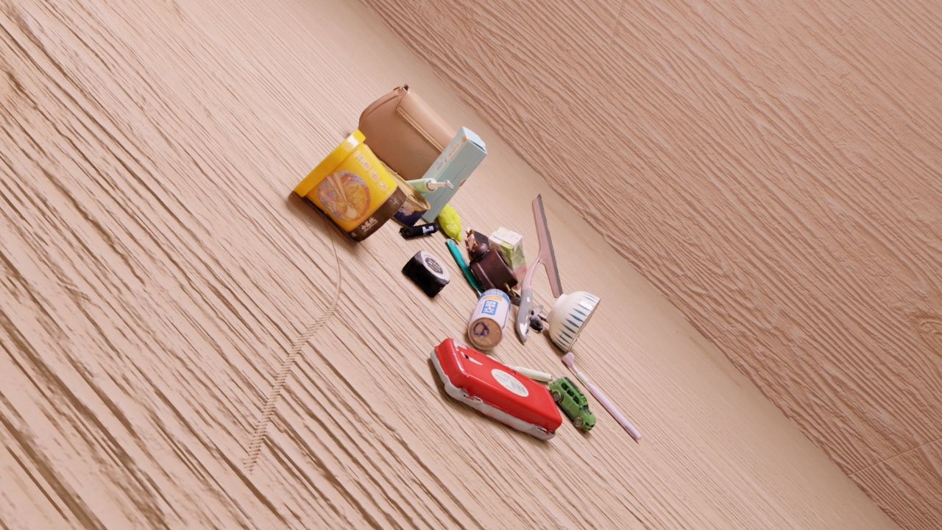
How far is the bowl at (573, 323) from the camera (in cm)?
124.1
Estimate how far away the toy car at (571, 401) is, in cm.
101.8
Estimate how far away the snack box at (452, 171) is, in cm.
124.0
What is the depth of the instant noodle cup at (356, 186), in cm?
91.8
